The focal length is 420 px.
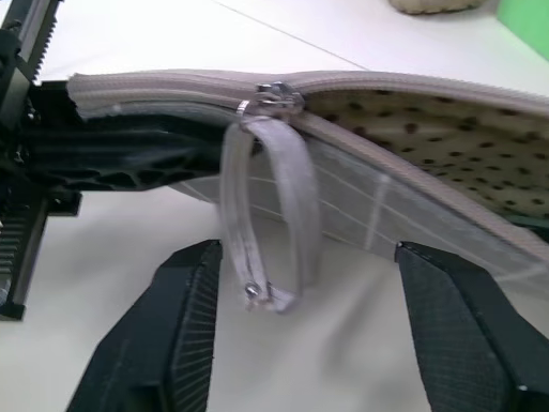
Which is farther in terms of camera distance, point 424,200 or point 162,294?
point 424,200

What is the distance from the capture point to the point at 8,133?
0.122m

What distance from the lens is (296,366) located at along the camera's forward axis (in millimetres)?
155

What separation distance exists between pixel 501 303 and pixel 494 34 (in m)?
0.368

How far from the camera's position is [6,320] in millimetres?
121

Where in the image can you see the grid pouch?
[441, 178]

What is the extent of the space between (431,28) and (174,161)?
33.6cm

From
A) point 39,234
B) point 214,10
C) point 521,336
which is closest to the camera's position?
point 521,336

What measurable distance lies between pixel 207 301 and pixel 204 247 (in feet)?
0.055

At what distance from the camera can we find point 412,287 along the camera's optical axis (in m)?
0.097

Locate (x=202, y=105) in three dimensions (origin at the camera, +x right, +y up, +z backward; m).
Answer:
(-0.020, 0.028, -0.116)

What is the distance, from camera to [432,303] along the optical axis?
82 millimetres

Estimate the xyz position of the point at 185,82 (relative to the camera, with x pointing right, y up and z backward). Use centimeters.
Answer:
(-2.4, 3.3, -11.5)

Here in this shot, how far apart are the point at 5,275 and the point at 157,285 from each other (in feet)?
0.246

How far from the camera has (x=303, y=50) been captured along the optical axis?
0.362 metres

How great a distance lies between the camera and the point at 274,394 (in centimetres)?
14.7

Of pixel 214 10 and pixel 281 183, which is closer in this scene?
pixel 281 183

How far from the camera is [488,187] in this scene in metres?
0.136
